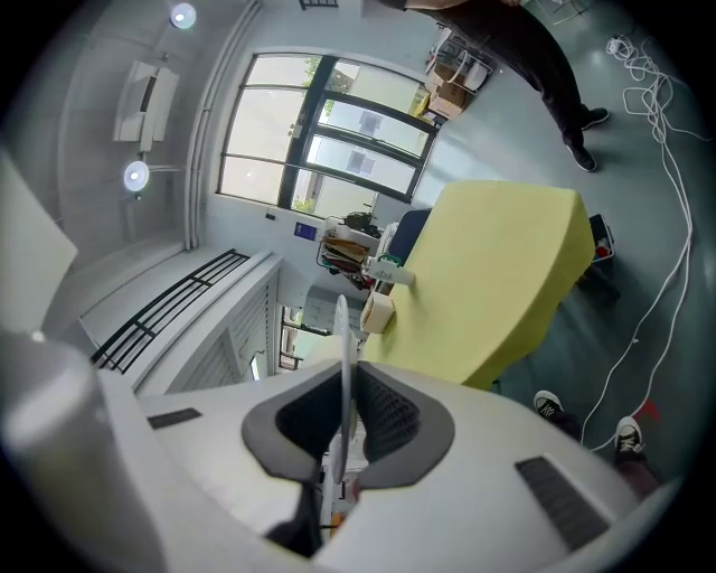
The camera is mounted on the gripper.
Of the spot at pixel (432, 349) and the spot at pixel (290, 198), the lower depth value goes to the spot at pixel (432, 349).
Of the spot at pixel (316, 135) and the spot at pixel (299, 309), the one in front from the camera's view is the spot at pixel (316, 135).
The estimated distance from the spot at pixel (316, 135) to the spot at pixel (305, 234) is 2.07 m.
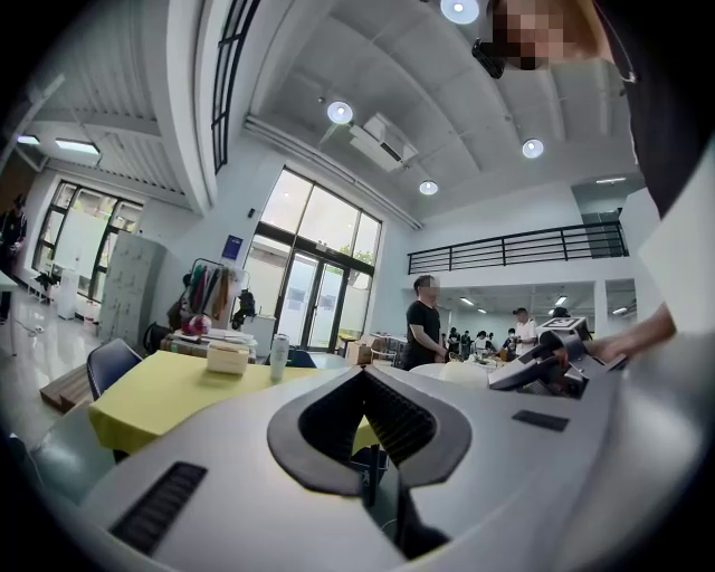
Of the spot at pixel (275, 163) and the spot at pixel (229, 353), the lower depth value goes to the spot at pixel (229, 353).
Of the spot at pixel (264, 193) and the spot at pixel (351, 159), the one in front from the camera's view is the spot at pixel (264, 193).
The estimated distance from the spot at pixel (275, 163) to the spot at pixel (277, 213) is 1.28 m.
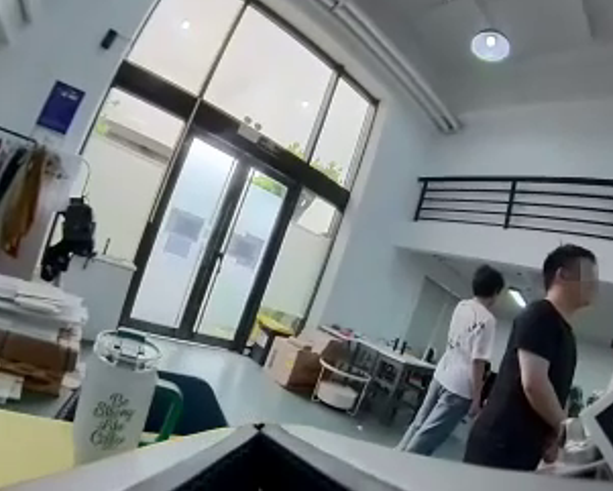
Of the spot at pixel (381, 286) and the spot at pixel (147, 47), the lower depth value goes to the spot at pixel (147, 47).
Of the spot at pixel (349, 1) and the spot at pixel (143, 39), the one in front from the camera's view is the spot at pixel (143, 39).
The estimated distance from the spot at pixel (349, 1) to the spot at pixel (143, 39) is 2.60 m.
